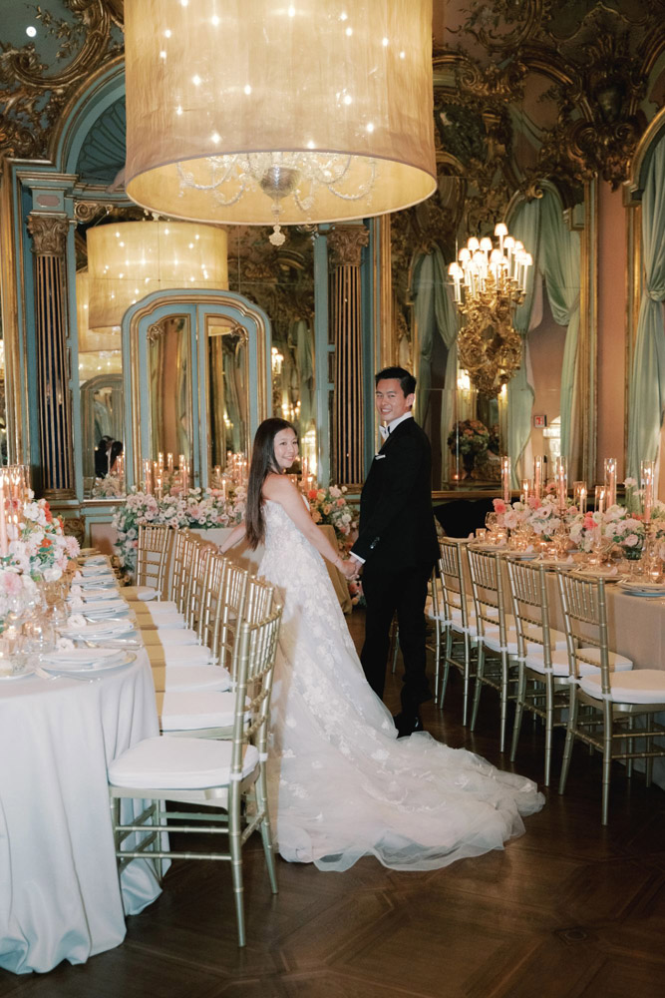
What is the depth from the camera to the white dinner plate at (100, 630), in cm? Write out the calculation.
Edges: (60, 635), (134, 627)
Real span across the view ≈ 28.2 cm
Span in the image = √((134 − 60)² + (635 − 627)²) = 74 px
Focal length ≈ 950 px
Depth = focal length × real span ÷ span in the image = 950 × 28.2 ÷ 74 = 362.0 cm
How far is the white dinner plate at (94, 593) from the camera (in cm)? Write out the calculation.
Edges: (68, 595), (121, 598)
Real span across the view ≈ 28.4 cm
Span in the image = √((121 − 68)² + (598 − 595)²) = 53 px
Depth = focal length × real span ÷ span in the image = 950 × 28.4 ÷ 53 = 509.1 cm
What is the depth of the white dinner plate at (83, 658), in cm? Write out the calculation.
Edges: (39, 660), (127, 660)
Real span across the view ≈ 29.2 cm
Span in the image = 127 − 39 = 88 px
Depth = focal length × real span ÷ span in the image = 950 × 29.2 ÷ 88 = 315.2 cm
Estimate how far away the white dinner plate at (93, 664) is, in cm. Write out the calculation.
Edges: (39, 660), (134, 660)
Real span across the view ≈ 31.0 cm
Span in the image = 134 − 39 = 95 px
Depth = focal length × real span ÷ span in the image = 950 × 31.0 ÷ 95 = 310.0 cm
